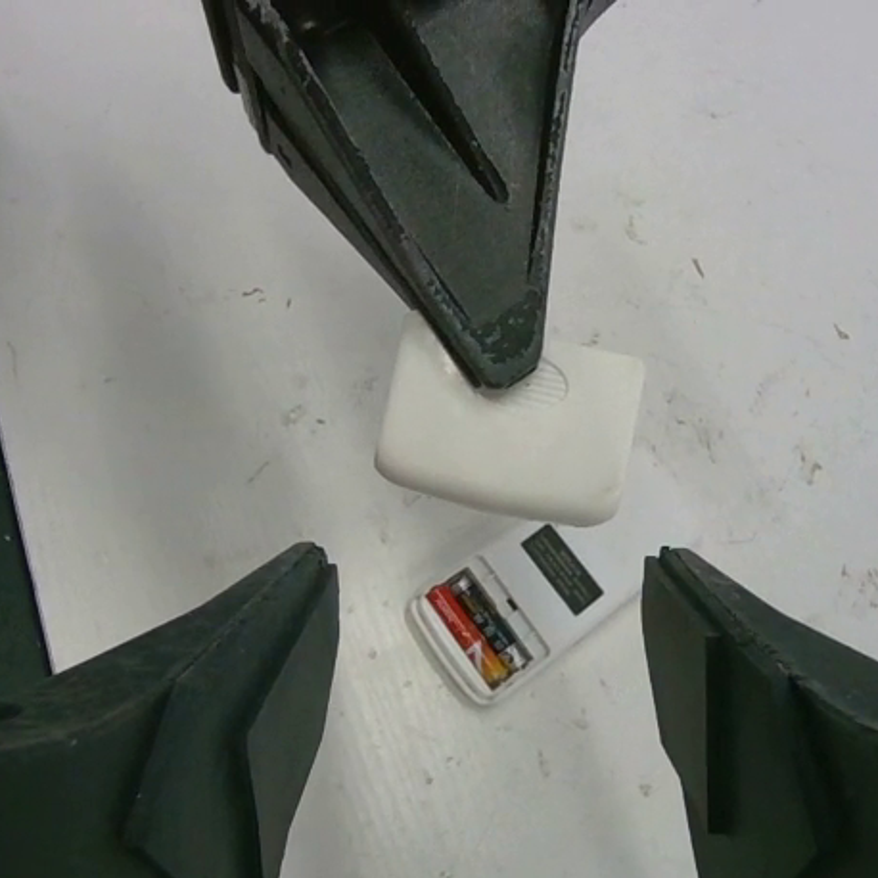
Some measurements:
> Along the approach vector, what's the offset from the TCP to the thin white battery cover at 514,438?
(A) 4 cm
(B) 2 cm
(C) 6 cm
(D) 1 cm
(B)
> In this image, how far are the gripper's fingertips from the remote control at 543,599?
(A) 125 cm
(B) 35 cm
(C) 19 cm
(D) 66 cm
(C)
